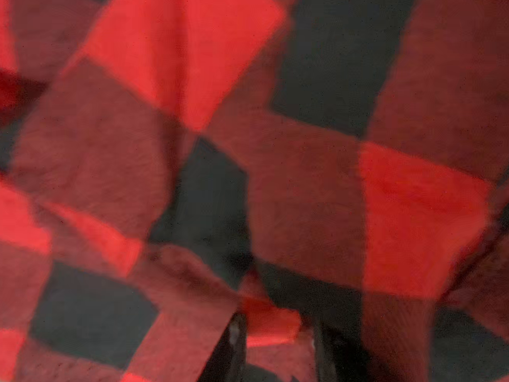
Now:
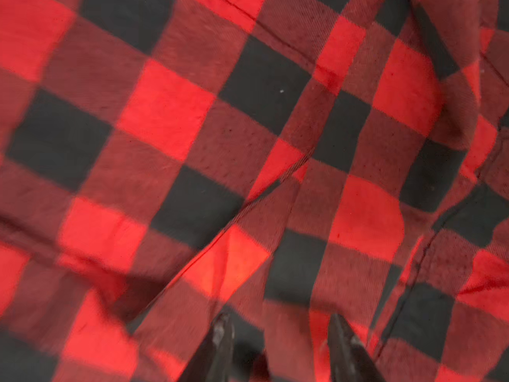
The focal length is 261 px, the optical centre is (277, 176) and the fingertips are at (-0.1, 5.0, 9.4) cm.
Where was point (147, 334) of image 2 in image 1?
[33, 172]
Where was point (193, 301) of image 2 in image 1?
[122, 115]
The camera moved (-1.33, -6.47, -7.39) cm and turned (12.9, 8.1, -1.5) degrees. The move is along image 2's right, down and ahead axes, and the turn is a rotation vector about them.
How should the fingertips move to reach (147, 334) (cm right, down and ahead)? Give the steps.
Same point in image 1: (33, 172)
Lens distortion: small
Without the rotation = (33, 172) rotated by (-12.9, -8.1, 1.5) degrees = (-55, 228)
Disparity in x = -55 - 147 = -202 px
Pixels from centre = -55 - 277 = -332 px
Depth = (focal length × move right - pixels from centre × move ahead) / disparity = (261 × (-1.33) - (-332) × (-7.39)) / (-202) = (-347.13 - 2453.48) / (-202) = -2800.61 / (-202) = 13.9 cm
Right of the camera ≈ -6.9 cm
Down from the camera ≈ 7.9 cm
From the fingertips = (right, down, depth) - fingertips = (-6.9, 7.9, 13.9) - (-0.1, 5.0, 9.4) = (-6.8, 2.9, 4.5) cm
Is that point where the fingertips would close? no
